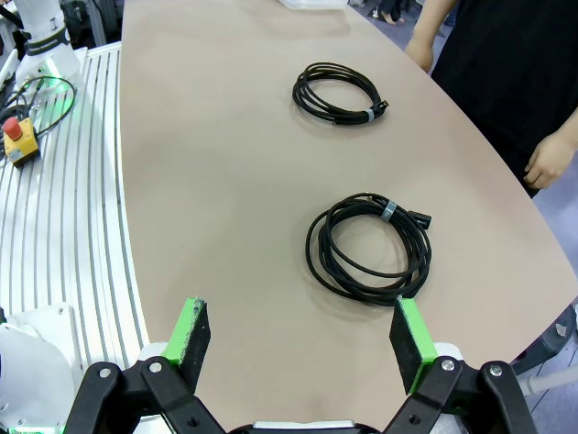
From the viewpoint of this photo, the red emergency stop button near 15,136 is 20.0 inches away.
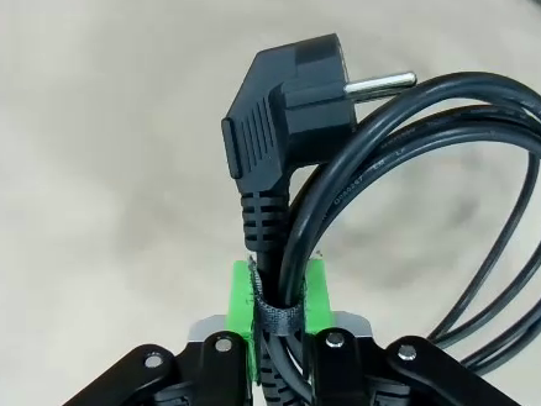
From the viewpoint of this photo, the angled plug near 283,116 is 4.7 inches away.
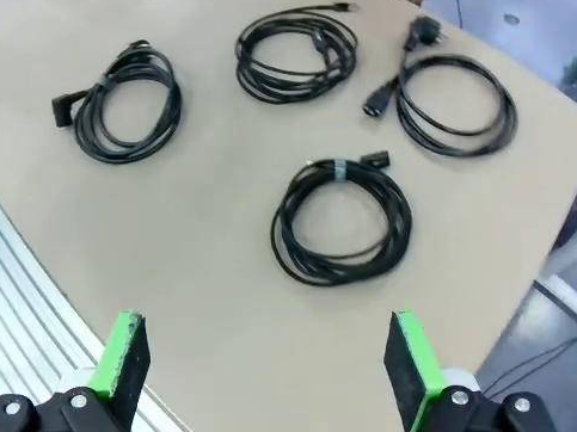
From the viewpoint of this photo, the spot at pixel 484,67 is 19.6 inches away.
